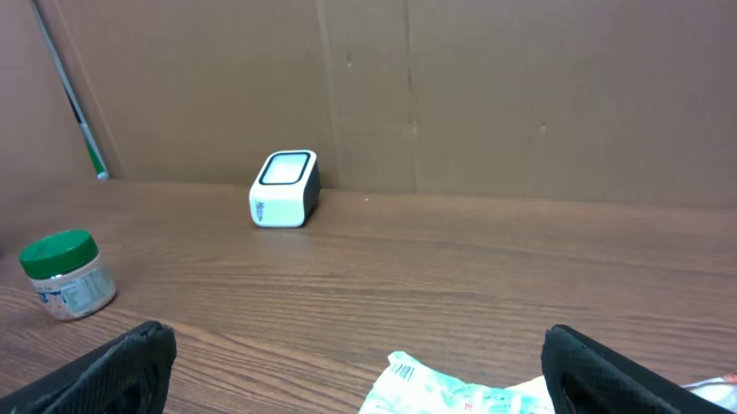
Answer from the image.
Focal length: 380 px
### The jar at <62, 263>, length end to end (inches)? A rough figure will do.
4 in.

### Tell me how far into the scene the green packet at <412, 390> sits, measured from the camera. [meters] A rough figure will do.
0.27 m.

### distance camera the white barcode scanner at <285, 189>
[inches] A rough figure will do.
22 in.

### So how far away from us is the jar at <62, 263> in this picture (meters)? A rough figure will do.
0.39 m.

